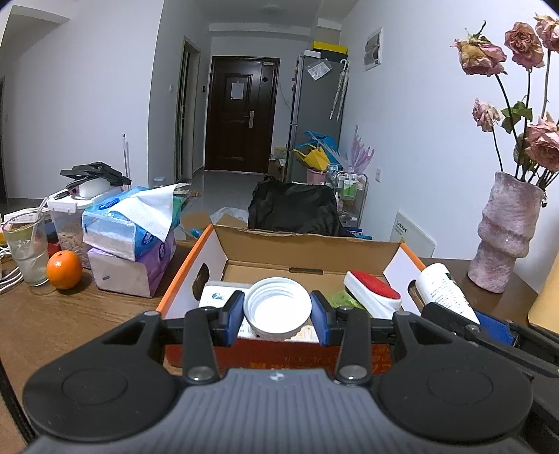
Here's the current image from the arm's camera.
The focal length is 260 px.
Query: Tell which is farther away: the point at (x=113, y=249) or the point at (x=235, y=39).
Result: I think the point at (x=235, y=39).
Query: Tell which is farther away: the point at (x=143, y=184) or the point at (x=274, y=270).
Result: I think the point at (x=143, y=184).
Query: Tell which is farther away: the point at (x=174, y=160) or the point at (x=298, y=344).
Result: I think the point at (x=174, y=160).
Query: How far off is the point at (x=274, y=270) from the point at (x=235, y=39) (m)?
Result: Close to 4.63 m.
Query: Give the 3D distance separating the point at (x=174, y=160) and the point at (x=217, y=50). In m, please.
Result: Looks like 2.24 m.
Query: Report the depth value at the point at (x=217, y=50). In m, please.
Result: About 3.61 m.
